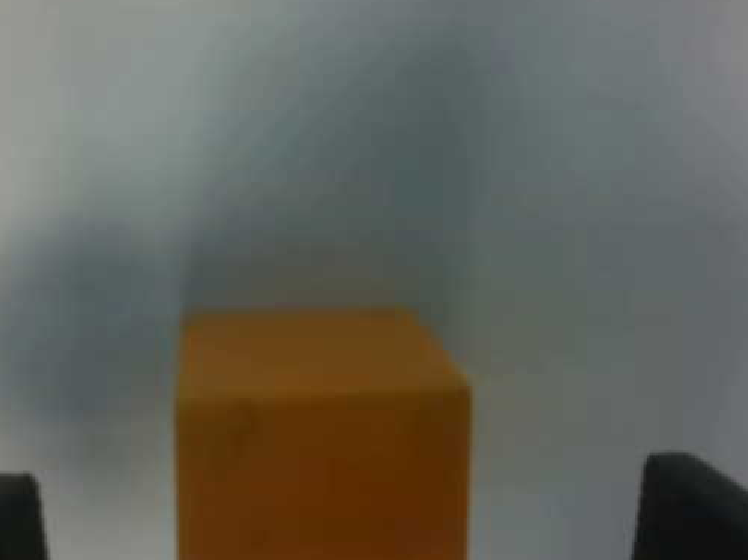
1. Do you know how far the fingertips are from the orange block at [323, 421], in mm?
About 15 mm
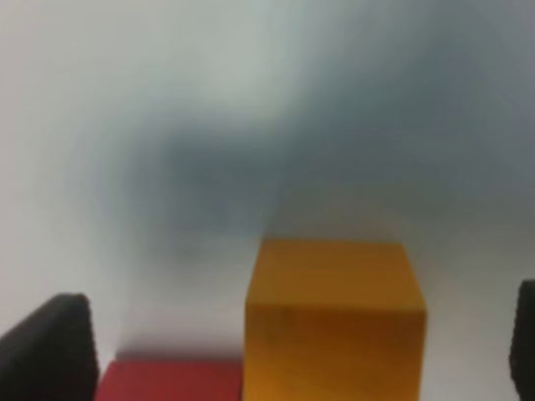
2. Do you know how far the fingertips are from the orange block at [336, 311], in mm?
About 8 mm
